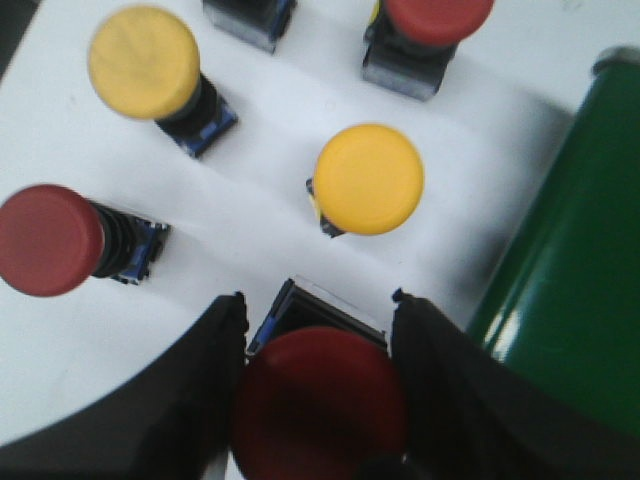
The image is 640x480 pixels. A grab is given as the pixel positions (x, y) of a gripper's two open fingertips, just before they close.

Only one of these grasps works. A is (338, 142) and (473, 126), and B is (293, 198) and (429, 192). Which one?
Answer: B

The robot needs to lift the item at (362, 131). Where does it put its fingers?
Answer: [[303, 139], [418, 237]]

